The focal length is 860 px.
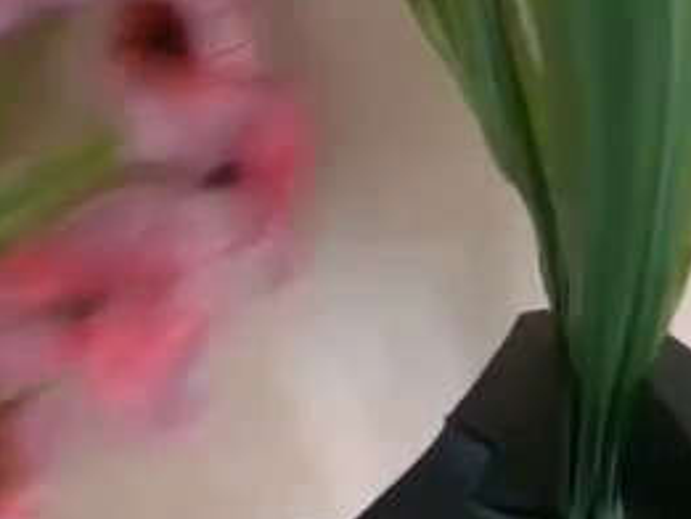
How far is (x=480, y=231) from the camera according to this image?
0.138 meters

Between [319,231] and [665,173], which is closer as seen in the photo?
[665,173]

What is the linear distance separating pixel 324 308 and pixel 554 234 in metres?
0.056

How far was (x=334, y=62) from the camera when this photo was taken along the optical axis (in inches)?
5.08

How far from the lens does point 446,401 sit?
148 millimetres

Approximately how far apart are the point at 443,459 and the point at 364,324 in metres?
0.075

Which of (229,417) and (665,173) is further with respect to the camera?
(229,417)

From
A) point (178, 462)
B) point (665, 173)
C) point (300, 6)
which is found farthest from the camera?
point (178, 462)

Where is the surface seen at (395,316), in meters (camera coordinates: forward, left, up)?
(0.142, -0.009, -0.009)

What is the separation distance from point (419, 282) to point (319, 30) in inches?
1.69

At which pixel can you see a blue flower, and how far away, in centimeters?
(615,67), 8.4 centimeters

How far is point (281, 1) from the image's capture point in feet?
0.414

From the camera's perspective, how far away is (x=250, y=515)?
15.2 centimetres

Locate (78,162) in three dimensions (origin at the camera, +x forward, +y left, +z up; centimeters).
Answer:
(12.0, 3.4, 1.3)

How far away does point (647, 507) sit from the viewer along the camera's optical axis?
7.9 cm

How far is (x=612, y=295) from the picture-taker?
0.291 feet

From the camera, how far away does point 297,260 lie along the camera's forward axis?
13.9 centimetres

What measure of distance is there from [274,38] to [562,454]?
81 millimetres
